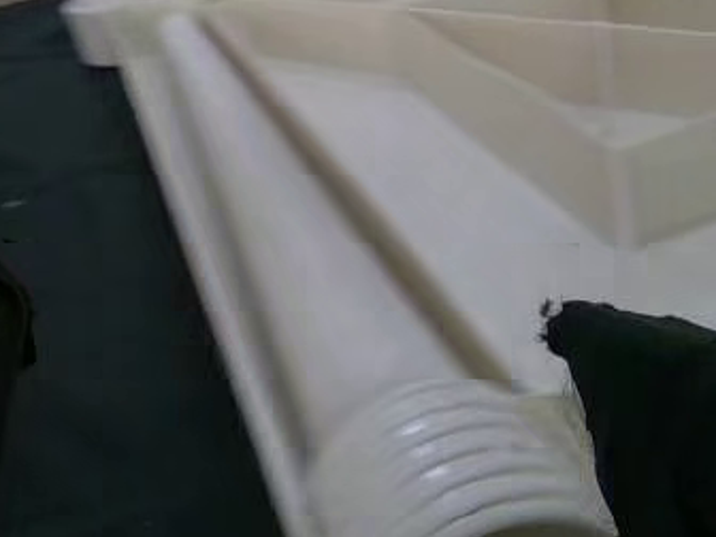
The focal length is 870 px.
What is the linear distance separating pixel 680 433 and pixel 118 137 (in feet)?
1.207

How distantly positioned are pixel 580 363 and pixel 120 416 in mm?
178

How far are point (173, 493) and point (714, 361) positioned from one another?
17.0 centimetres

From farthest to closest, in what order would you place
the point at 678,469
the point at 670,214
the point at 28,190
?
the point at 28,190 > the point at 670,214 > the point at 678,469

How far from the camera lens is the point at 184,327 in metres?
0.278

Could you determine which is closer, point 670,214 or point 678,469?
point 678,469

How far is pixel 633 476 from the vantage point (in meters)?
0.089

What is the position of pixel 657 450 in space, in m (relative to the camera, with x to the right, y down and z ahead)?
(0.027, 0.017, 0.085)

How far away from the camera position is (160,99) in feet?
1.249

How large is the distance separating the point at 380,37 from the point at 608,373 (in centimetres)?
32.3

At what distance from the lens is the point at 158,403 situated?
250 mm

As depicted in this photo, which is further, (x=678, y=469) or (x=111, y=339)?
(x=111, y=339)

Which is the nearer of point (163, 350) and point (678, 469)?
point (678, 469)

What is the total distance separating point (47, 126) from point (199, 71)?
0.112 m

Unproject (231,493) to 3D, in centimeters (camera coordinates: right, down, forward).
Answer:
(-3.2, 5.6, 21.9)

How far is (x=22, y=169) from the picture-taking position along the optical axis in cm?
39.9

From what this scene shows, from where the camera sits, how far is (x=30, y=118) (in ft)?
1.472

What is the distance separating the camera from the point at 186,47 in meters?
0.407

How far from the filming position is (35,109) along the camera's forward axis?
1.495 feet

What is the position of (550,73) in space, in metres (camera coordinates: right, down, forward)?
(0.075, -0.077, 0.348)

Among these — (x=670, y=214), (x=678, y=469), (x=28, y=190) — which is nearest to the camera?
(x=678, y=469)

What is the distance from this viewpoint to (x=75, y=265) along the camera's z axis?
1.050 feet
